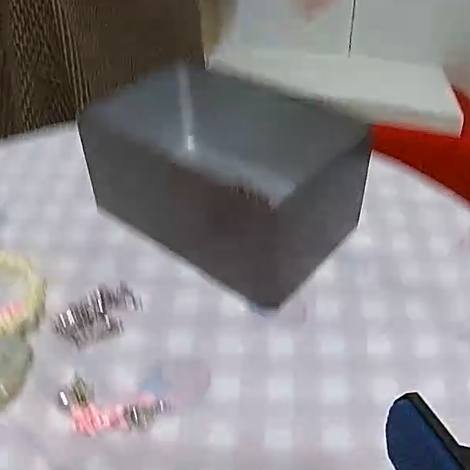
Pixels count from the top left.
Prompt: How long does the grey box measure from end to end in cm?
Response: That's around 15.7 cm.

Prompt: What's the camera depth reading for the grey box in cm?
Response: That's 21.4 cm.

